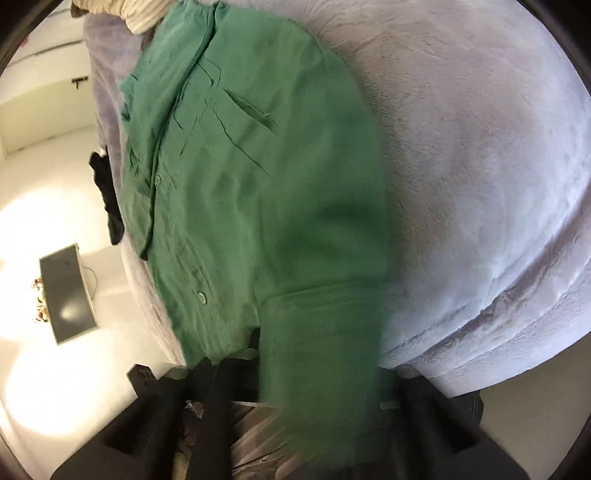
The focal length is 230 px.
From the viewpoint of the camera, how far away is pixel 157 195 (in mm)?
311

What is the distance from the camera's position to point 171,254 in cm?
32.7

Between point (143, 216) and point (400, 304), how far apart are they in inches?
18.26

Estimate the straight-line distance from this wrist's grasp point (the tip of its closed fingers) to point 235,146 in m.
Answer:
0.12

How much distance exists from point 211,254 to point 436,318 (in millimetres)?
192

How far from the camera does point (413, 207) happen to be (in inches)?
3.29

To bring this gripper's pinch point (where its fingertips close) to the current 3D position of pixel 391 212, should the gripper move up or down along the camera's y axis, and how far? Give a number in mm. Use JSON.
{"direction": "up", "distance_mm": 52}

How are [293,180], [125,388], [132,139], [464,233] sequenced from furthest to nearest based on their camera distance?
[125,388], [132,139], [293,180], [464,233]

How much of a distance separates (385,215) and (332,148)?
0.131ft

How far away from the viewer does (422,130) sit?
72 mm

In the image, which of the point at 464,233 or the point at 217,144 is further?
the point at 217,144

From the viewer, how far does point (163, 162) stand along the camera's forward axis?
0.27 meters

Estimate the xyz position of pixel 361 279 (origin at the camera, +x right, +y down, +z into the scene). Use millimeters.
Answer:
(30, 13, 90)

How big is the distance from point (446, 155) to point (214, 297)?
23.8 centimetres

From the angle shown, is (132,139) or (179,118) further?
(132,139)

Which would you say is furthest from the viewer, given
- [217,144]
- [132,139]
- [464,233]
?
[132,139]

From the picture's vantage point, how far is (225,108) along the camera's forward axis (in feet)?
0.49

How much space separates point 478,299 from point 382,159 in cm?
7.6

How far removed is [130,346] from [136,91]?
167.2cm

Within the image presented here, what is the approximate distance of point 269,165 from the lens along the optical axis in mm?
132

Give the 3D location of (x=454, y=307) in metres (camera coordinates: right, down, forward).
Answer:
(0.075, 0.026, 0.079)

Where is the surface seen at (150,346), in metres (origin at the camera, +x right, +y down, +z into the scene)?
(-1.030, 0.732, 1.358)

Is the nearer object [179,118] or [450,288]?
[450,288]

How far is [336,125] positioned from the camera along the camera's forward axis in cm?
9.5

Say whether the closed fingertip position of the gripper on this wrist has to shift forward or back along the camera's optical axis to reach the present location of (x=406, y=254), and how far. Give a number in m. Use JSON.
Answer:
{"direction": "back", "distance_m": 0.039}

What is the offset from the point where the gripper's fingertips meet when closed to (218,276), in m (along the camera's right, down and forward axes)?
(-0.070, -0.010, 0.085)

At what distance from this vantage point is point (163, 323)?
61.1cm
